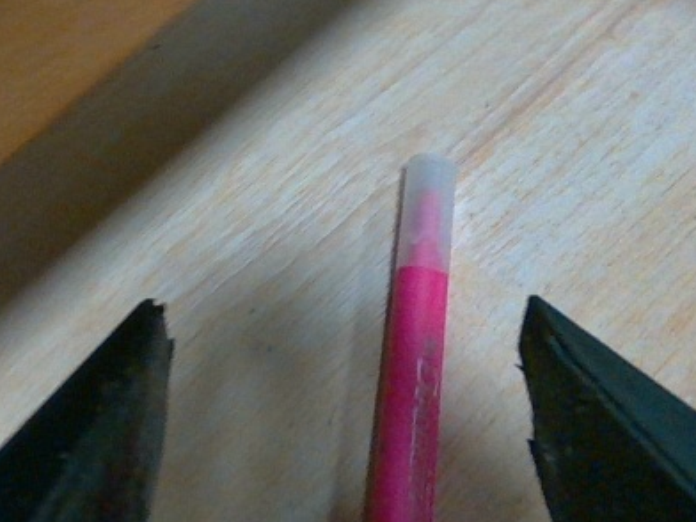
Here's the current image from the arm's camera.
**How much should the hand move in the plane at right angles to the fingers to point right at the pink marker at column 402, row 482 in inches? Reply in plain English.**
0.9 in right and 3.1 in down, then it's aligned.

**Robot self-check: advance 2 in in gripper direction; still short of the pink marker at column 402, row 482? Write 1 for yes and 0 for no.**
0

